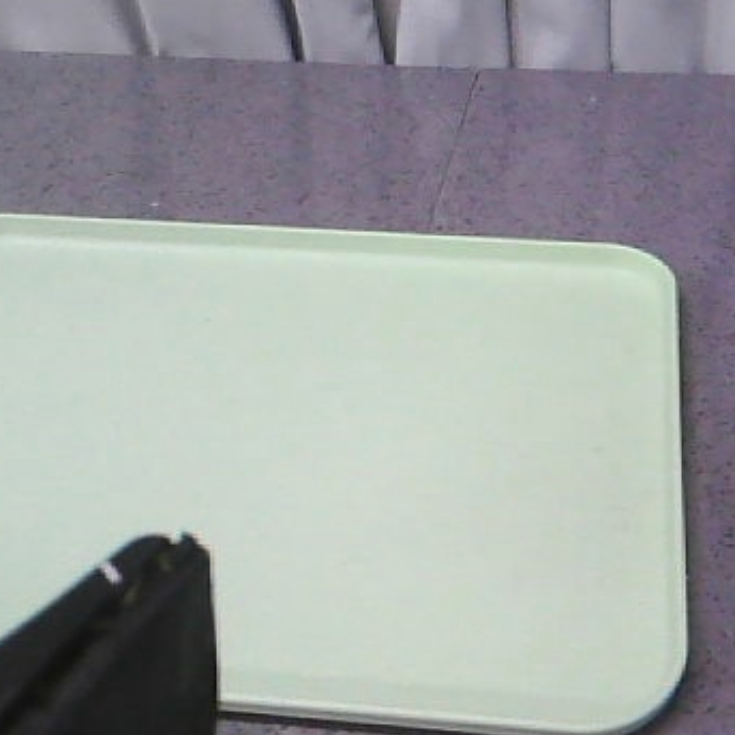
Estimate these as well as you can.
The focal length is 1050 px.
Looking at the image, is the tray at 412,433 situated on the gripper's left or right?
left
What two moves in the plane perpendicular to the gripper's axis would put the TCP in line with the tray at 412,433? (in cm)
left 4.5 / down 12.4
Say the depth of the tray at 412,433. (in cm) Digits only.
42.6
